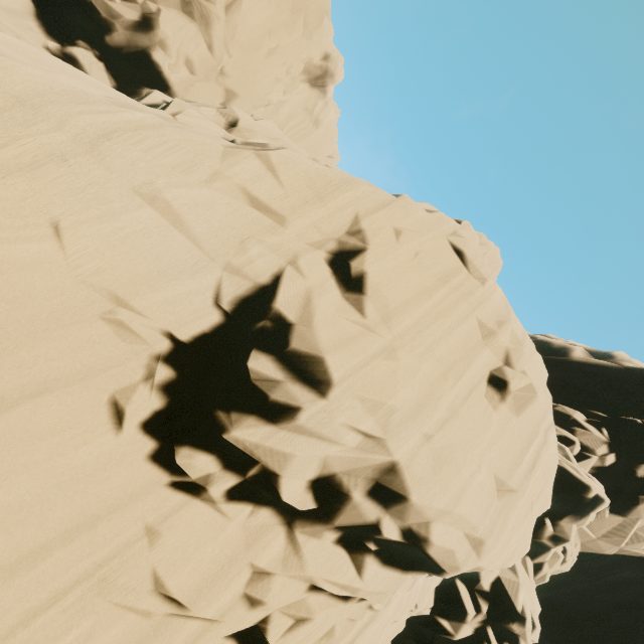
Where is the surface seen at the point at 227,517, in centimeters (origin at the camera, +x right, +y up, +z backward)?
(-201, -418, -688)

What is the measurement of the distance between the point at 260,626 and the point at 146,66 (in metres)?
31.3

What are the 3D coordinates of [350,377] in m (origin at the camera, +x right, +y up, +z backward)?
(0.60, -1.18, -6.78)

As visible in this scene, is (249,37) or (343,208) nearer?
(343,208)

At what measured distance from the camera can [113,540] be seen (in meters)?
5.78

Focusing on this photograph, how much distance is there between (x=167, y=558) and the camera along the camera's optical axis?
20.1ft

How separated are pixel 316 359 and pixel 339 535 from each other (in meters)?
4.19

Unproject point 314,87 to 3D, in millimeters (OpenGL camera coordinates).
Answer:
(-713, 22198, -30422)

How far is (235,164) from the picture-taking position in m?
7.23

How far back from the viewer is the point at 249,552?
6715 millimetres

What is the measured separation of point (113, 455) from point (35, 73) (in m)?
6.88

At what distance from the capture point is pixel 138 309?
6688mm

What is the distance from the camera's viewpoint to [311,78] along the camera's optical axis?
96.6ft

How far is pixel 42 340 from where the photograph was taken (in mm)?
5832

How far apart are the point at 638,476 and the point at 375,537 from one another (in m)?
20.5

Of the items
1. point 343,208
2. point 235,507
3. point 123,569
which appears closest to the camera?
point 123,569

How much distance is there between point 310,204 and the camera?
811 centimetres

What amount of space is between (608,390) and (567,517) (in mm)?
11549

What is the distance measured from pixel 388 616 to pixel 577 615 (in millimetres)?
24339

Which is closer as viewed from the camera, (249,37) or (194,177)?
(194,177)

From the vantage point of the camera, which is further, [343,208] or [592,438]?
[592,438]

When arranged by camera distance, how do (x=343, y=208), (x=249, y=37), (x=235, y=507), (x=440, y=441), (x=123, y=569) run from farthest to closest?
(x=249, y=37) > (x=343, y=208) > (x=440, y=441) > (x=235, y=507) > (x=123, y=569)

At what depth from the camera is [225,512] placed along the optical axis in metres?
6.86
